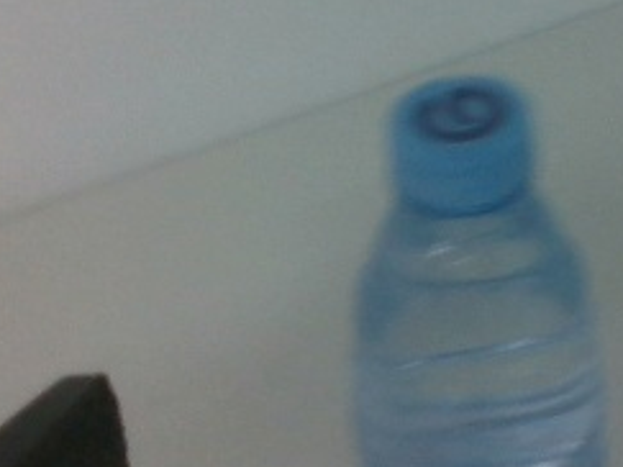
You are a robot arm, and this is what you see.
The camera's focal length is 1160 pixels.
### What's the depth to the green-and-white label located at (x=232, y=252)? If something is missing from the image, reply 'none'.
none

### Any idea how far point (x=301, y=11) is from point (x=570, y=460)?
0.287 metres

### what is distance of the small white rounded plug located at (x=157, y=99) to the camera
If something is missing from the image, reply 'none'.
none

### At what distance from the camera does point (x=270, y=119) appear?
0.548 metres

